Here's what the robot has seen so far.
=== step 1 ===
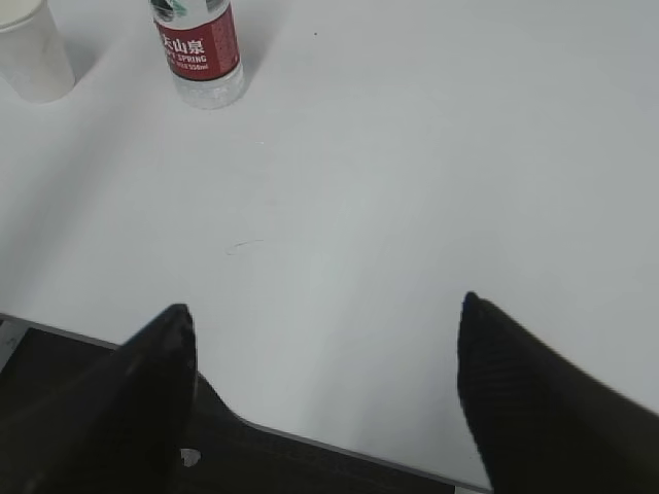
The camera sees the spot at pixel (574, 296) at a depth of 362 mm.
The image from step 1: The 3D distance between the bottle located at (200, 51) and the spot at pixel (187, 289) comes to 196 mm.
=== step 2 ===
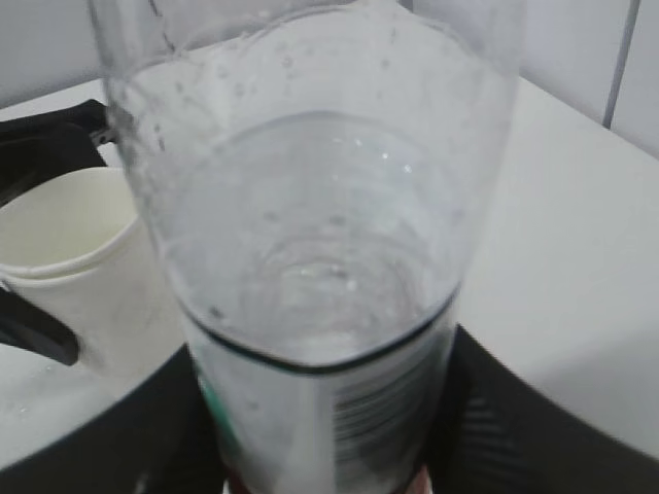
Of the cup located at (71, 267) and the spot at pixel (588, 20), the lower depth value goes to the cup located at (71, 267).
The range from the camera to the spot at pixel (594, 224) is 335 mm.
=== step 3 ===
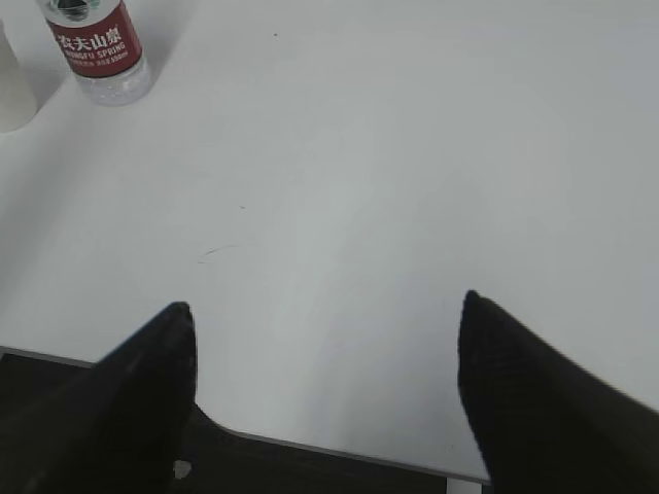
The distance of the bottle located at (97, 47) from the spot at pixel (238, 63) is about 135 mm.
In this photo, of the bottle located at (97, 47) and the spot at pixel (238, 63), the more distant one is the spot at pixel (238, 63).
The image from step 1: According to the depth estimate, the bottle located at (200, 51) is 415 mm from the camera.
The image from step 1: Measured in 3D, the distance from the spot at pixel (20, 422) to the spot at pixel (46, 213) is 379 mm.
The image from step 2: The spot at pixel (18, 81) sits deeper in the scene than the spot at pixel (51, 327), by 435 mm.
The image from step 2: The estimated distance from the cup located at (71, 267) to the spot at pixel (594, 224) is 307 mm.
